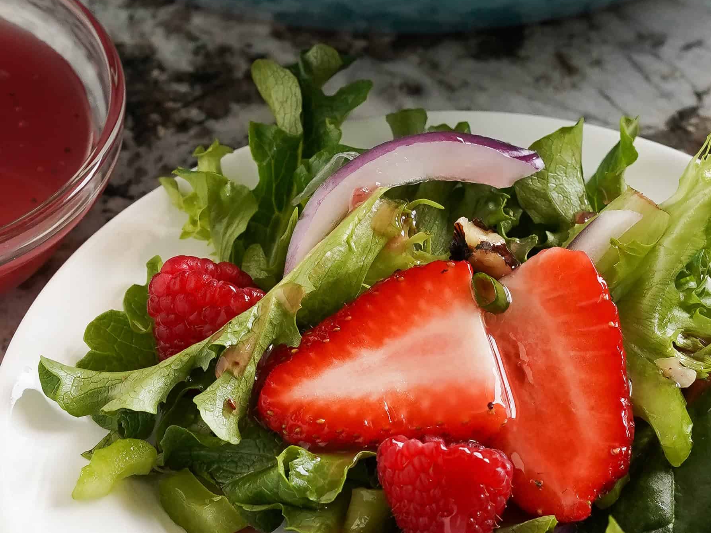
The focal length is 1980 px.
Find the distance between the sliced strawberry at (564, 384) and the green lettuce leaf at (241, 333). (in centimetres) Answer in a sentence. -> Measured point to point, the sliced strawberry at (564, 384) and the green lettuce leaf at (241, 333) are 5.2 cm apart.
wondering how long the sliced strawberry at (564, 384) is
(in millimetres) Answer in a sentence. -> The span of the sliced strawberry at (564, 384) along its longest direction is 44 mm.
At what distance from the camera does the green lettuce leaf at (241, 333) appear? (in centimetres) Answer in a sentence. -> From the lens, the green lettuce leaf at (241, 333) is about 31.6 cm away.
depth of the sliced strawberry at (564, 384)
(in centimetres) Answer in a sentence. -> The estimated depth of the sliced strawberry at (564, 384) from the camera is 31.6 cm.
